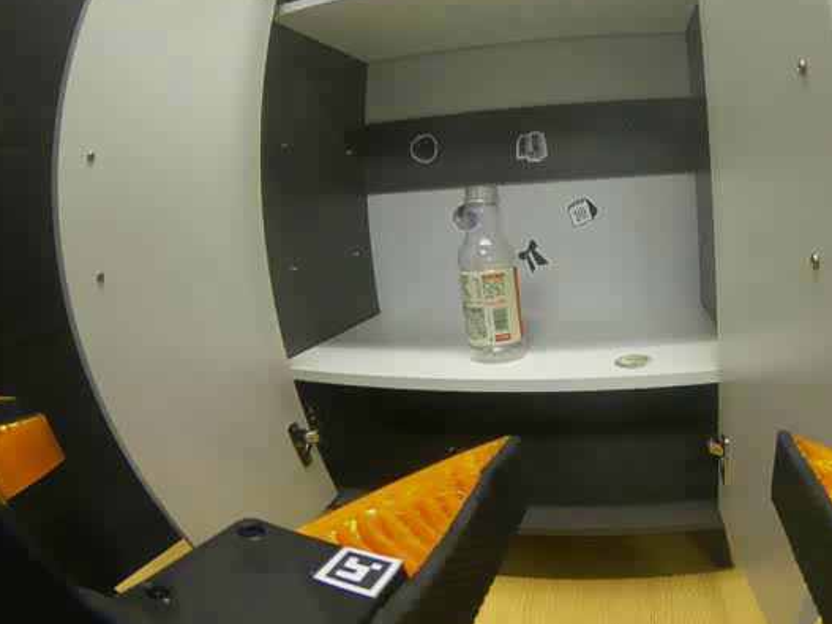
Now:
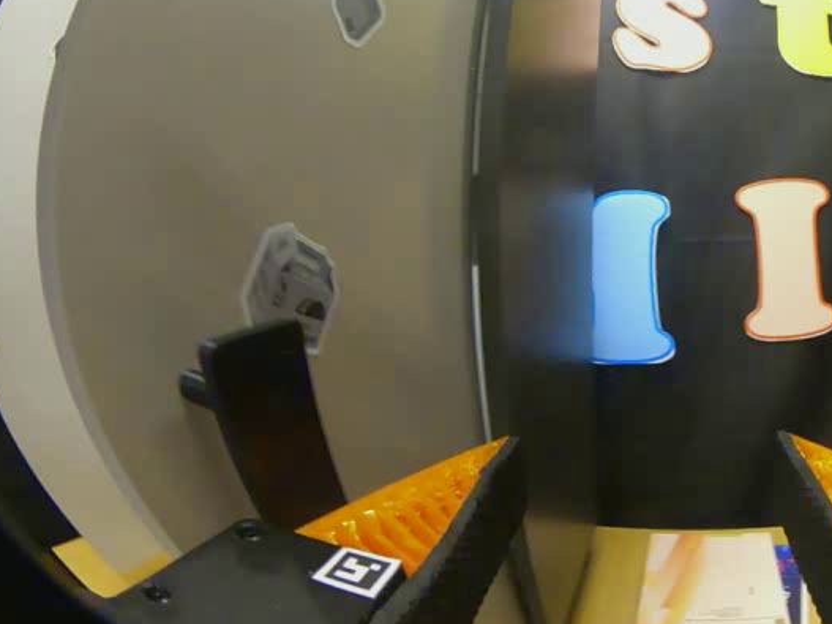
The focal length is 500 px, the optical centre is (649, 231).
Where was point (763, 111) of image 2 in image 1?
hidden
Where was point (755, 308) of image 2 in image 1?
hidden
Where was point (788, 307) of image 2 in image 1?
hidden
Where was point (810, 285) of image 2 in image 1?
out of view
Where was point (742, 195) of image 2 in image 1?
hidden
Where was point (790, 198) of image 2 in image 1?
hidden
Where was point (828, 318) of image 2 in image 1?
out of view
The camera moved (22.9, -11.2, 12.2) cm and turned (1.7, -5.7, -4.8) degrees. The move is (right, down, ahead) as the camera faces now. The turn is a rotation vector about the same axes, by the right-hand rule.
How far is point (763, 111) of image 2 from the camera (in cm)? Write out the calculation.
Same point in image 1: hidden, so can't triangulate
Estimated depth ≈ 87.3 cm
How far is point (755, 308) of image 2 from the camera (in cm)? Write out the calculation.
Same point in image 1: hidden, so can't triangulate
Estimated depth ≈ 83.9 cm
